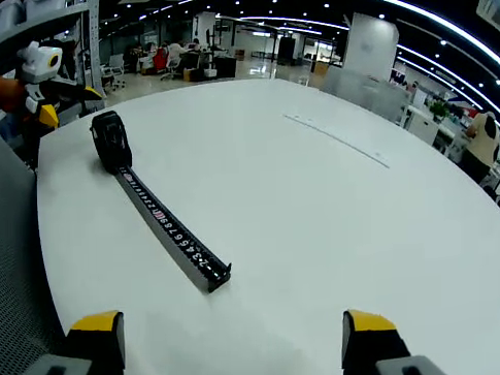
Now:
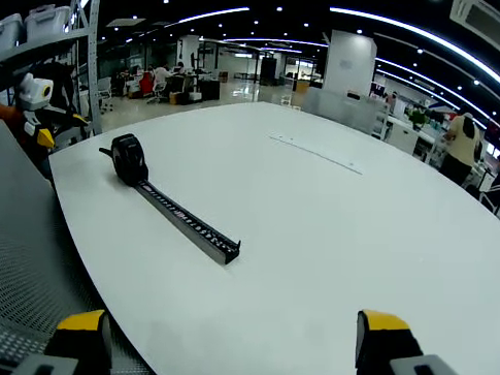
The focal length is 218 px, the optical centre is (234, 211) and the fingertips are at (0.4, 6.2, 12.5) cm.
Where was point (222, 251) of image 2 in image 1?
[206, 275]
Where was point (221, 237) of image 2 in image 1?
[206, 253]
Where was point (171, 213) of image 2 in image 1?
[150, 212]
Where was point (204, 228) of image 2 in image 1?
[187, 238]
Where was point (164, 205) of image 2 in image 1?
[143, 200]
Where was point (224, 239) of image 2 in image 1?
[210, 256]
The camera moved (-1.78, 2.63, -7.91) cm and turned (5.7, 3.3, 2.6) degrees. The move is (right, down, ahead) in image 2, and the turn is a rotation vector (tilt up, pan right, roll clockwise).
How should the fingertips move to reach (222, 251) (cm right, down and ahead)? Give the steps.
In image 1: (206, 275)
Lens distortion: small
Without the rotation = (206, 275) rotated by (-5.7, -3.3, -2.6) degrees = (195, 302)
Parallax in y = 302 − 251 = 51 px
Pixels from centre = 302 − 211 = 91 px
Depth = (focal length × move down − pixels from centre × move ahead) / parallax = (218 × 2.63 − 91 × (-7.91)) / 51 = (573.34 − (-719.81)) / 51 = 1293.15 / 51 = 25.4 cm
Right of the camera = (x − centre x) × depth / focal length = (222 − 234) × 25.4 / 218 = -1.4 cm
Down from the camera = (y − centre y) × depth / focal length = (251 − 211) × 25.4 / 218 = 4.7 cm
Offset = (right, down, depth) − fingertips = (-1.4, 4.7, 25.4) − (0.4, 6.2, 12.5) = (-1.8, -1.5, 12.9) cm
Between the fingers? no
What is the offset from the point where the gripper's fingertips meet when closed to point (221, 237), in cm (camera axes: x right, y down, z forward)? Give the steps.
In image 1: (206, 253)
Lens distortion: small
Without the rotation = (206, 253) rotated by (-5.7, -3.3, -2.6) degrees = (195, 278)
Parallax in y = 278 − 237 = 41 px
Pixels from centre = 278 − 211 = 67 px
Depth = (focal length × move down − pixels from centre × move ahead) / parallax = (218 × 2.63 − 67 × (-7.91)) / 41 = (573.34 − (-529.97)) / 41 = 1103.31 / 41 = 26.9 cm
Right of the camera = (x − centre x) × depth / focal length = (221 − 234) × 26.9 / 218 = -1.6 cm
Down from the camera = (y − centre y) × depth / focal length = (237 − 211) × 26.9 / 218 = 3.2 cm
Offset = (right, down, depth) − fingertips = (-1.6, 3.2, 26.9) − (0.4, 6.2, 12.5) = (-2.0, -3.0, 14.4) cm
Between the fingers? no
